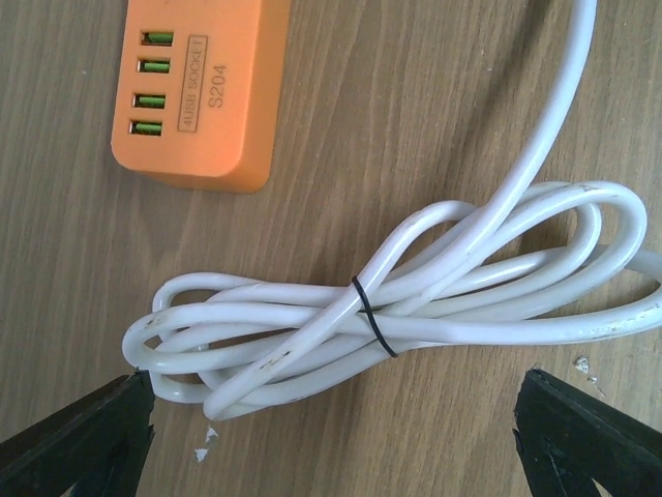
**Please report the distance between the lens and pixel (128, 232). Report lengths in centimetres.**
17.4

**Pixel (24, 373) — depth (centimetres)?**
18.1

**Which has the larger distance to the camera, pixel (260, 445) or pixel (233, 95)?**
pixel (260, 445)

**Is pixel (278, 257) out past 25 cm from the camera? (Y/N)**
N

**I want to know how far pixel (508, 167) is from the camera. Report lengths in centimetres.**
15.0

